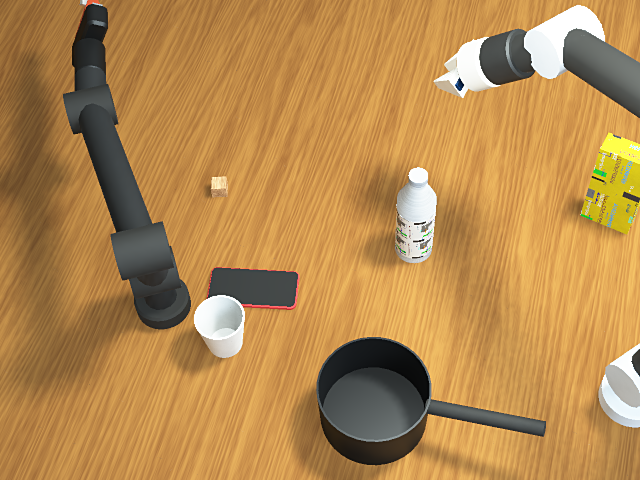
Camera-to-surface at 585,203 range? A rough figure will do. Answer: 6 feet.
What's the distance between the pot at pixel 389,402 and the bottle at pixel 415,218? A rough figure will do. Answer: 1 foot.
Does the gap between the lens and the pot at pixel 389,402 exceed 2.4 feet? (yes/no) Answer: Yes.
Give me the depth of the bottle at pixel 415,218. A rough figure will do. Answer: 5 feet.
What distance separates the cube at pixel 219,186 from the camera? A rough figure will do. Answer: 6 feet.
